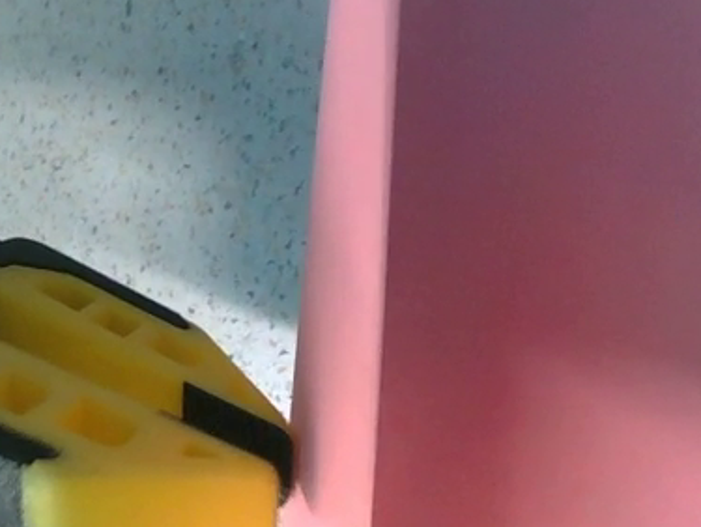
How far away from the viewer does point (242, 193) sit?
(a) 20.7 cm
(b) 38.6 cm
(a) 20.7 cm
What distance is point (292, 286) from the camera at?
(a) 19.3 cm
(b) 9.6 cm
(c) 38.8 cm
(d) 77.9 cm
(a) 19.3 cm
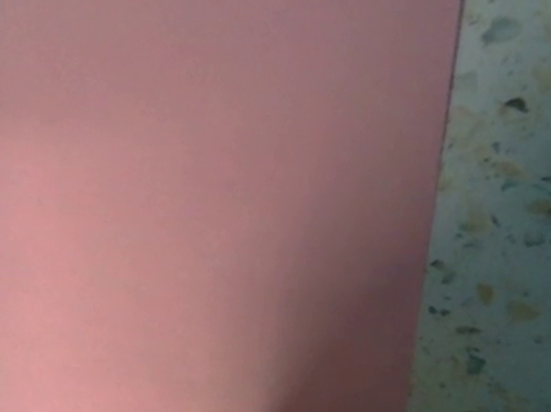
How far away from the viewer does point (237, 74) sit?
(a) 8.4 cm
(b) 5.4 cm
(a) 8.4 cm
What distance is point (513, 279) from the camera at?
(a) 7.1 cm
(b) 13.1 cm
(a) 7.1 cm
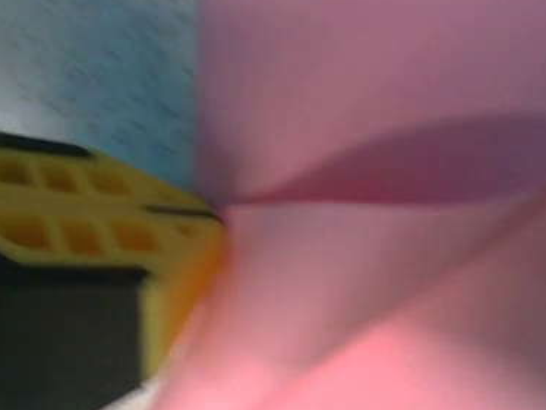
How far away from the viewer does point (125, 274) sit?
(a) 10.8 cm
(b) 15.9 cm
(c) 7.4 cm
(a) 10.8 cm
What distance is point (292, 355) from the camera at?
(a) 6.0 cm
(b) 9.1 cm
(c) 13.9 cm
(c) 13.9 cm
